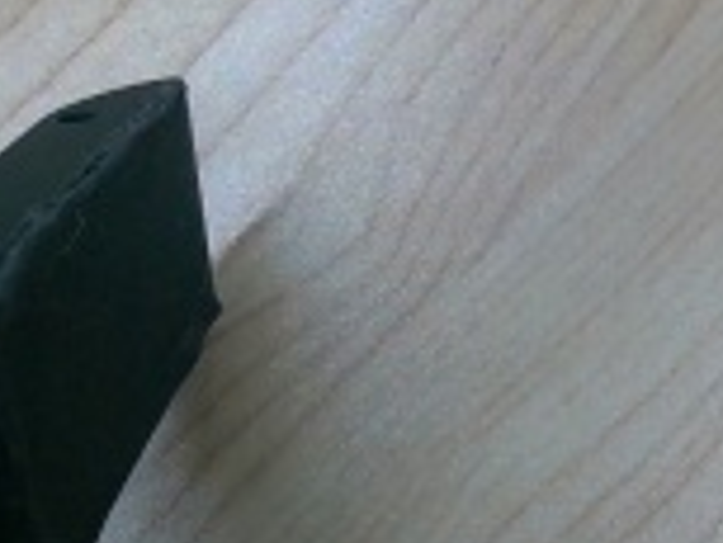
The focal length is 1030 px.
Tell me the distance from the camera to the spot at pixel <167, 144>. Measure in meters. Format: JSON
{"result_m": 0.100}
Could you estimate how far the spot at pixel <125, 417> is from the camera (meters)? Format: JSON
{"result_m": 0.093}
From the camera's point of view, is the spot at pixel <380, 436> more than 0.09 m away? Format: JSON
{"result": true}
